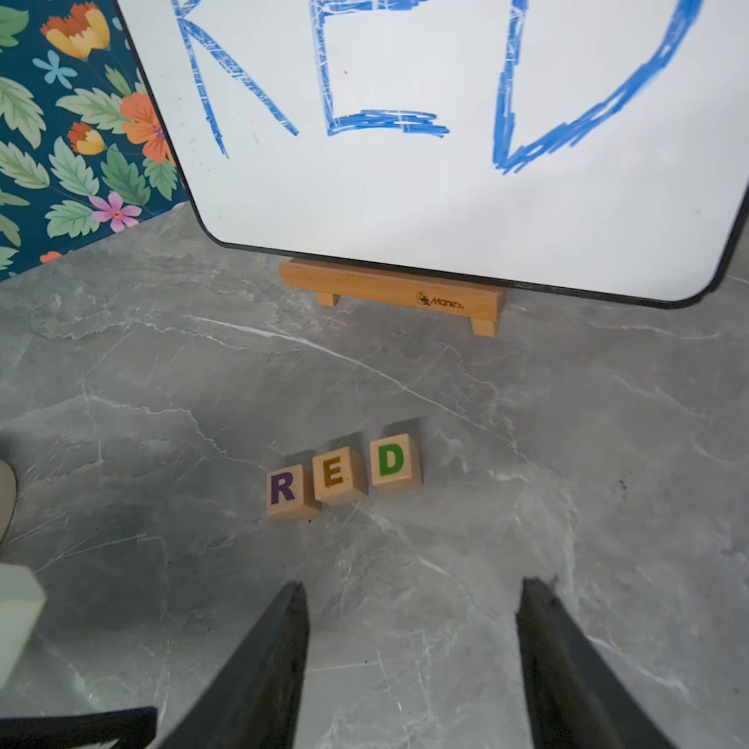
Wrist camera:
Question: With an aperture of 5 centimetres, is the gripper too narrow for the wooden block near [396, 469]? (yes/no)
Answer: No

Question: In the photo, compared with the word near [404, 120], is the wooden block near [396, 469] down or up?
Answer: down

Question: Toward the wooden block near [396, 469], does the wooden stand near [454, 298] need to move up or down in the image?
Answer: down

